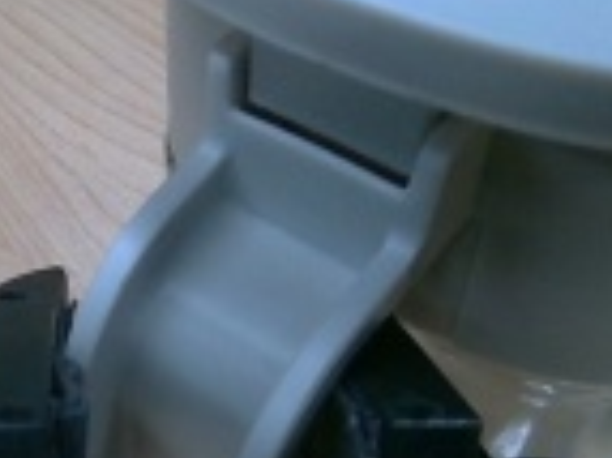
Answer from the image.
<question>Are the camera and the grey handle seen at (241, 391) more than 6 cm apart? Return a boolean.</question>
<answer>True</answer>
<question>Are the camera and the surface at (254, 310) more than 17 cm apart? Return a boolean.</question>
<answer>False</answer>
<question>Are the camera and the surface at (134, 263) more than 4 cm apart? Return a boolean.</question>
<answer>True</answer>
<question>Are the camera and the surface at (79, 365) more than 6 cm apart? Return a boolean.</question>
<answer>True</answer>
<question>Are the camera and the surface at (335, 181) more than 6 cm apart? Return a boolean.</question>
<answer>True</answer>
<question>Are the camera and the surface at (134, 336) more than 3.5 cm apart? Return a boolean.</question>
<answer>True</answer>
